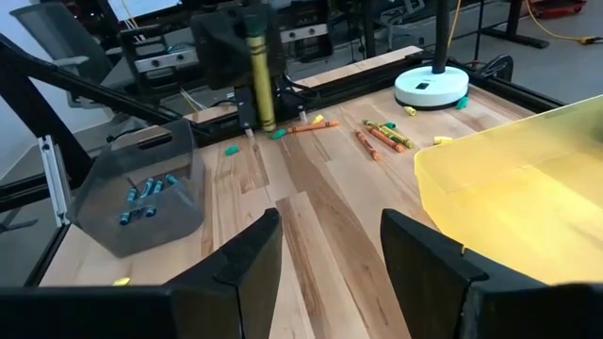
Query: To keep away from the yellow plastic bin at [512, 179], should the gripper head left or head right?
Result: left
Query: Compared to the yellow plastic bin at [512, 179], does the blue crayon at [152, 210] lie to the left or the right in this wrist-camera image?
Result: left
